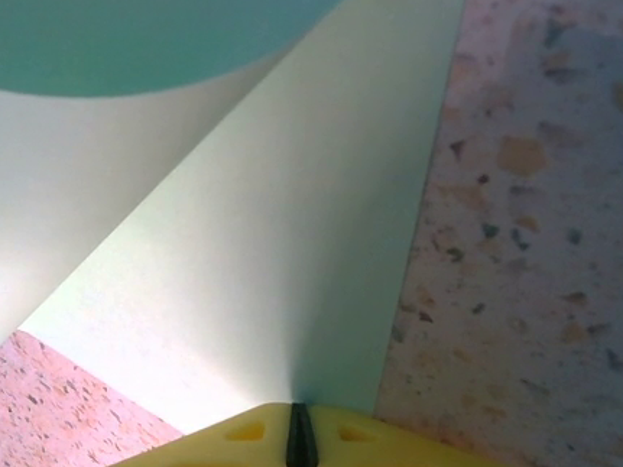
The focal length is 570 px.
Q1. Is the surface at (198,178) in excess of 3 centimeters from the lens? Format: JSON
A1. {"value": true}

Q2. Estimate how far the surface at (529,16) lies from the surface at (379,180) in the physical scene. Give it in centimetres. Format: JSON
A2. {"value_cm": 2.3}

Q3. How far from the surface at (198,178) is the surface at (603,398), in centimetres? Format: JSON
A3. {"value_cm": 5.6}

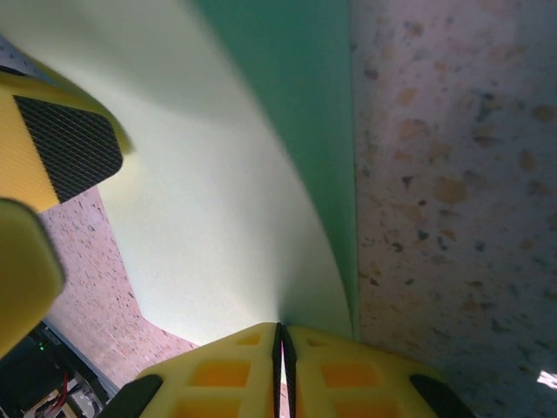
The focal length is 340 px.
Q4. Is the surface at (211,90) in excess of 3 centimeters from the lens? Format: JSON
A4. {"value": true}

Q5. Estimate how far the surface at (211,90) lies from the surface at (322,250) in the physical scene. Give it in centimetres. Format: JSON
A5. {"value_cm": 3.9}

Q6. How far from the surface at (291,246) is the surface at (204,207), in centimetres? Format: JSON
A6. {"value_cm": 2.7}

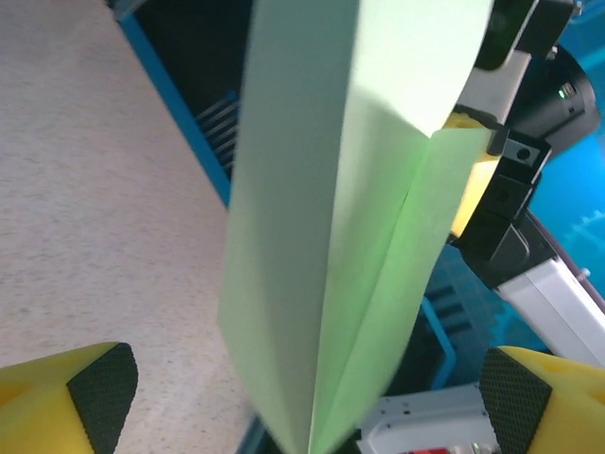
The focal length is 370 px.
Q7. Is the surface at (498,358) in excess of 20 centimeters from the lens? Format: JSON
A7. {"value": false}

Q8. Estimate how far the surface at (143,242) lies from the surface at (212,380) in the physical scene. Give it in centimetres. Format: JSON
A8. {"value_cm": 20.5}

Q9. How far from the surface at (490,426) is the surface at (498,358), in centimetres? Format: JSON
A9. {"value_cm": 40.1}

